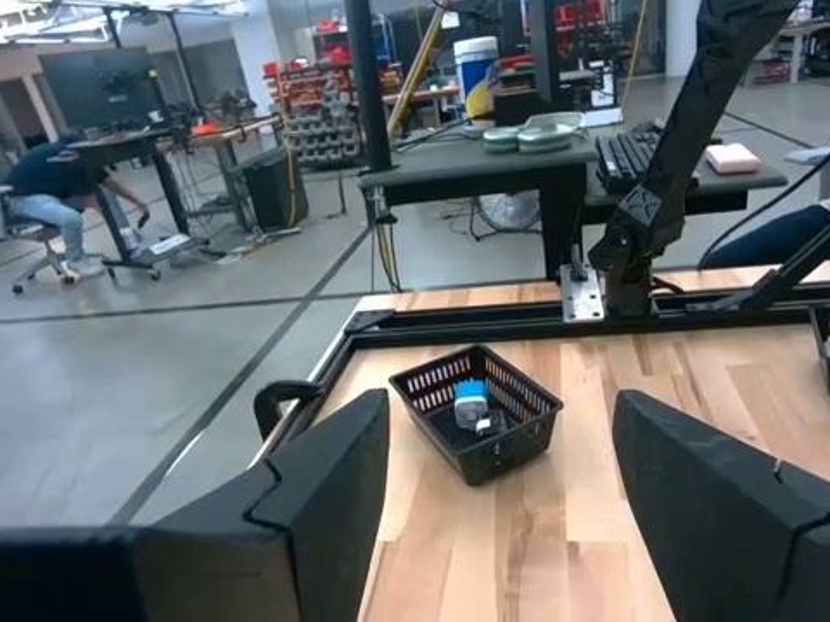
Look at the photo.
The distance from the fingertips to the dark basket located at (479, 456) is 402 mm.
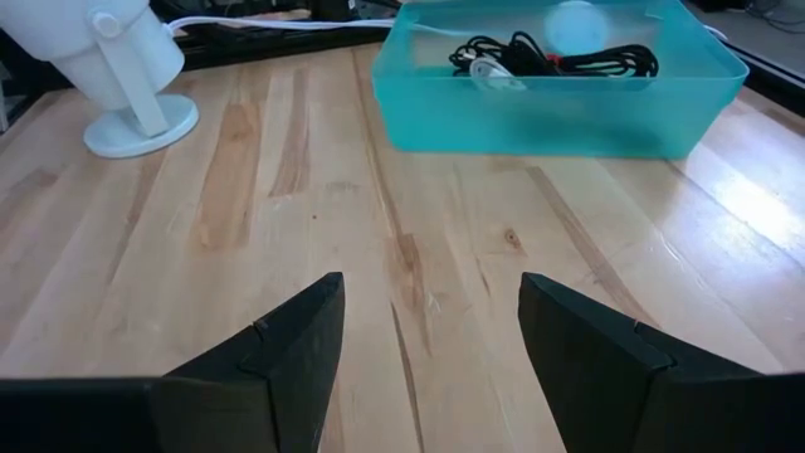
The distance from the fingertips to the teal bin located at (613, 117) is 240 mm.
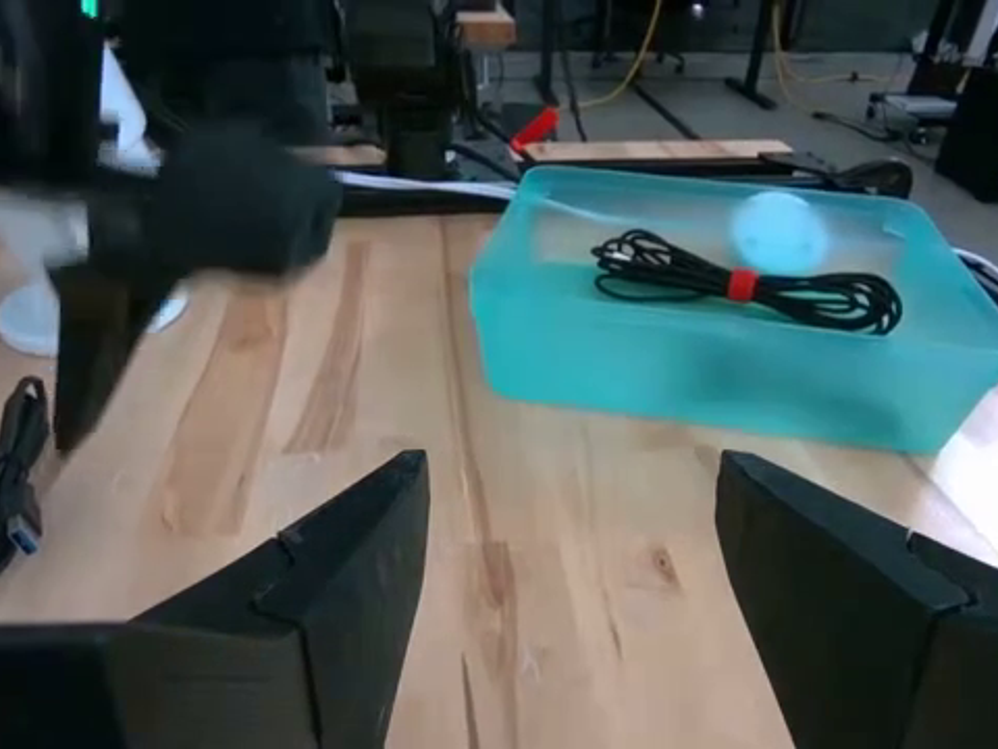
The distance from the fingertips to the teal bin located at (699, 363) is 219 mm.
